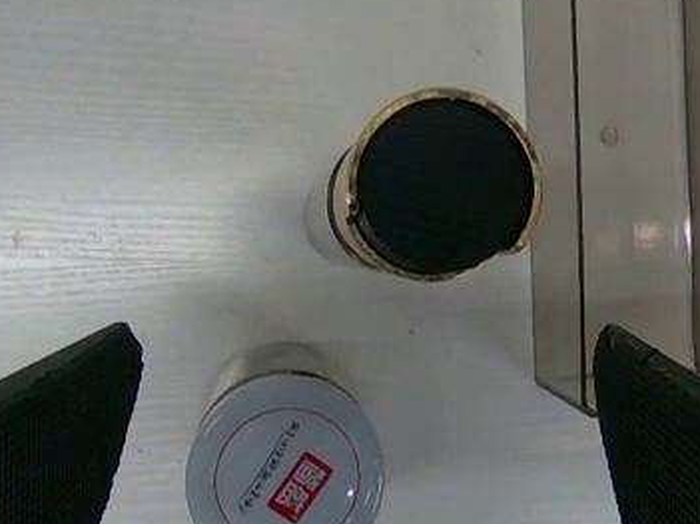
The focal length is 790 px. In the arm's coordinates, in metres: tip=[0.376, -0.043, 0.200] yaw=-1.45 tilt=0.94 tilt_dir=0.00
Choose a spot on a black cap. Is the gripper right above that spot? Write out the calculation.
Black cap: at (447, 192)
Where the gripper would land: (303, 308)
Offset right in the picture: about 0.021 m
Offset up in the picture: about 0.031 m
Picture right, in the arm's axes = (cos(yaw), sin(yaw)) = (cos(-1.45), sin(-1.45)) = (0.121, -0.993)
Picture up, in the arm's axes = (-sin(yaw), cos(yaw)) = (0.993, 0.121)
Move = offset right * picture right + offset up * picture up = 0.021 * (0.121, -0.993) + 0.031 * (0.993, 0.121) = (0.033, -0.017) m
New position = tip + move = (0.376, -0.043) + (0.033, -0.017) = (0.409, -0.060) m
Distance to move = sqrt(0.033^2 + (-0.017)^2) = 0.037 m
Lined up (within 0.02 m)? 0.037 >= 0.02, so no
